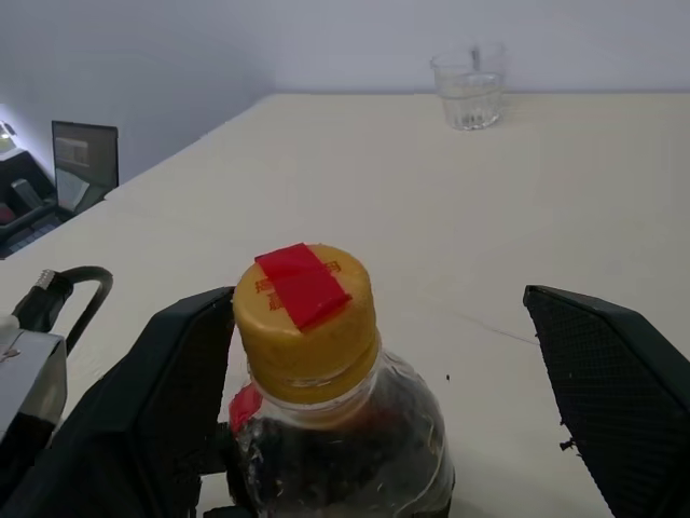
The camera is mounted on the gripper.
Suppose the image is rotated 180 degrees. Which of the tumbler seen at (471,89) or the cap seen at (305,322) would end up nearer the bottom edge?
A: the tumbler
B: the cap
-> A: the tumbler
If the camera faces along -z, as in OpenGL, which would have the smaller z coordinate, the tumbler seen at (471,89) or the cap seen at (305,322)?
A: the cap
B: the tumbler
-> B: the tumbler
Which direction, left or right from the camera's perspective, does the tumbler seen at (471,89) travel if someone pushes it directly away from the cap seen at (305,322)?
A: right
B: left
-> A: right
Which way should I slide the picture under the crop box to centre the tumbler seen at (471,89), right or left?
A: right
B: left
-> B: left
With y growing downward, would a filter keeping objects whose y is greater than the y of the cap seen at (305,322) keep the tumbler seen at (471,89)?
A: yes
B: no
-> B: no
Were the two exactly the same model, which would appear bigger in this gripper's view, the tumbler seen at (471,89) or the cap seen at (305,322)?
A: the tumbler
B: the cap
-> B: the cap
